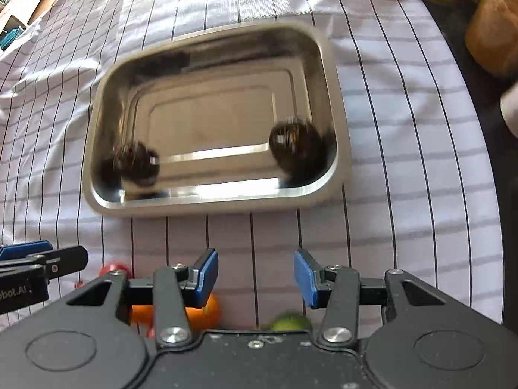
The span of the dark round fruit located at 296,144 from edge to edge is 4.2 cm.
